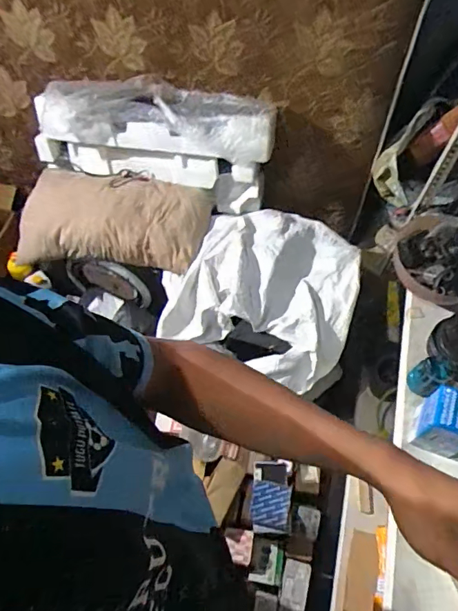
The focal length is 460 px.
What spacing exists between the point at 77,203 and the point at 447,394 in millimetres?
1136

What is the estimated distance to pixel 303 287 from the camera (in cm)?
125.0

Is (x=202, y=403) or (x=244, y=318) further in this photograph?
(x=244, y=318)

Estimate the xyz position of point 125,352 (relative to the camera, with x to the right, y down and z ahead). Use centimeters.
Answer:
(-8.7, 4.0, 38.7)

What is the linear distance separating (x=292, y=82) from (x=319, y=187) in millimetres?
366

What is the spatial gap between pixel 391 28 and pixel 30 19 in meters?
0.95

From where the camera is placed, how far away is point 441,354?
1042 mm

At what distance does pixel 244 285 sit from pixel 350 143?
580 mm

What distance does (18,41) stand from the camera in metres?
1.31

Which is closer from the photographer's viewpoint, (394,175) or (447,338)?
(447,338)

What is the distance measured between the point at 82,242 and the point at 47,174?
325 millimetres

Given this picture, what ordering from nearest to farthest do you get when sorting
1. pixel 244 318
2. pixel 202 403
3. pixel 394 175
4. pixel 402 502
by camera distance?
pixel 402 502, pixel 202 403, pixel 244 318, pixel 394 175

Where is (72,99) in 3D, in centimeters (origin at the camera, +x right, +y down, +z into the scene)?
(-45.0, -59.3, 132.9)

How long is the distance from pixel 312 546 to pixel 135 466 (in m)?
1.19

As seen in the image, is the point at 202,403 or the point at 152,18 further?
the point at 152,18

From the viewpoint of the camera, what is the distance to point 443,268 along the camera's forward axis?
109.8 cm

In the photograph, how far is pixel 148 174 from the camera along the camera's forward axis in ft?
4.72

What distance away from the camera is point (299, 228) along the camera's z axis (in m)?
1.30

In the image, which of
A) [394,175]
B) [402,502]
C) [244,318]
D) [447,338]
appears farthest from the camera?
[394,175]

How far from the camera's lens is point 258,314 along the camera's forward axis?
121.4 centimetres

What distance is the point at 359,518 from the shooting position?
1317 millimetres

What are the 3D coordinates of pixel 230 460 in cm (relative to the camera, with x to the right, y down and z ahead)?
(0.3, 46.4, 138.4)

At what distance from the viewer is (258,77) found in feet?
4.32
